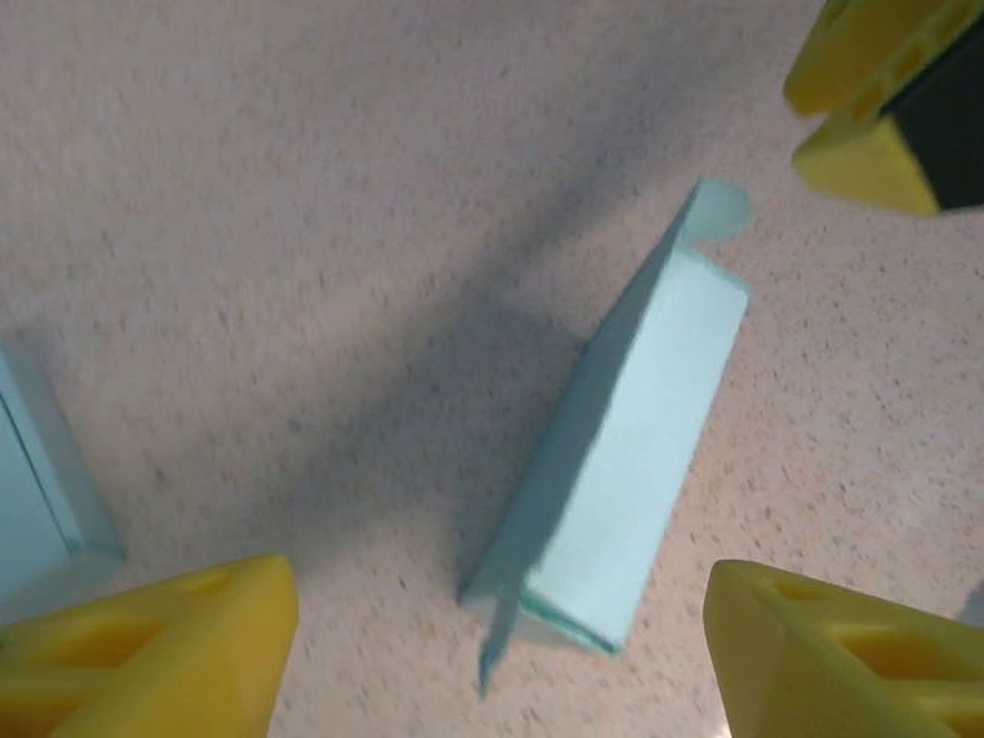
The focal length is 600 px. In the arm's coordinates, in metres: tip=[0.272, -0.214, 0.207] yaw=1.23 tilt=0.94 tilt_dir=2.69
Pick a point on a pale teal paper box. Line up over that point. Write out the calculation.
Pale teal paper box: pixel (561, 575)
Where the gripper would land: (437, 635)
Gap right in the image ~ 0.031 m
Gap up in the image ~ 0.013 m
Image right, in the arm's axes = (cos(yaw), sin(yaw)) = (cos(1.23), sin(1.23)) = (0.334, 0.942)
Image up, in the arm's axes = (-sin(yaw), cos(yaw)) = (-0.942, 0.334)
Move = gap right * image right + gap up * image up = 0.031 * (0.334, 0.942) + 0.013 * (-0.942, 0.334) = (-0.002, 0.034) m
New position = tip + move = (0.272, -0.214) + (-0.002, 0.034) = (0.270, -0.180) m
Distance to move = sqrt((-0.002)**2 + 0.034**2) = 0.034 m
Lined up before moving (within 0.02 m)? 0.034 >= 0.02, so no
